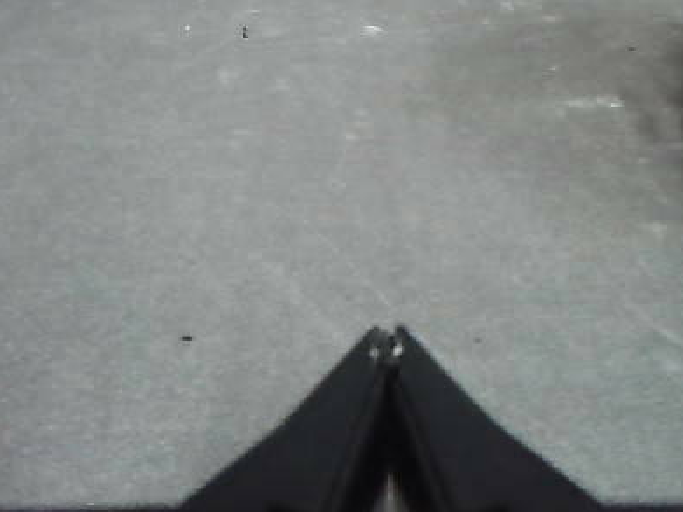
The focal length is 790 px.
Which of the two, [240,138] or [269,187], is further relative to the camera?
[240,138]

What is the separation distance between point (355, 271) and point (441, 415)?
21.2cm

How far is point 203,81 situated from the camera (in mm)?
422

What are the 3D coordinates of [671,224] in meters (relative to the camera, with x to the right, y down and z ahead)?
(0.143, -0.014, 0.338)

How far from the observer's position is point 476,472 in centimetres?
8.5

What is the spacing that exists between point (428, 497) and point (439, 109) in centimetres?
33.9

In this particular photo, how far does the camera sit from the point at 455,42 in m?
0.47

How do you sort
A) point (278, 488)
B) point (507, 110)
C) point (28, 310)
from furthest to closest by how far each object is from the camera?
point (507, 110) → point (28, 310) → point (278, 488)

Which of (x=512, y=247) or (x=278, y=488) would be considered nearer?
(x=278, y=488)

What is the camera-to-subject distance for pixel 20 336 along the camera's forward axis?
0.28m

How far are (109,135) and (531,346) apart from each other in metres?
0.22

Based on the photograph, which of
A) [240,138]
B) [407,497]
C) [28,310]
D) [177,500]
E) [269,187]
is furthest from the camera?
[240,138]

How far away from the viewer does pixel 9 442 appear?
248 mm

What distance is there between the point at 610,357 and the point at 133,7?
36.2 centimetres

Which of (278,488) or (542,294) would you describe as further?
(542,294)

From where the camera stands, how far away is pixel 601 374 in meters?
0.27

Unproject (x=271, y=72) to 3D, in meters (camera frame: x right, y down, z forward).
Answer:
(-0.039, -0.101, 0.433)

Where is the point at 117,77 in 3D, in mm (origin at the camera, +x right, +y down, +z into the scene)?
(-118, -94, 420)

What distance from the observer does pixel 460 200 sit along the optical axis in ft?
1.14

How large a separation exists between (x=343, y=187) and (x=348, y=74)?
0.358ft

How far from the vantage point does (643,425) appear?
0.26 meters

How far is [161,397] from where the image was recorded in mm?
262

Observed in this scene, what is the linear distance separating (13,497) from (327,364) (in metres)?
0.10
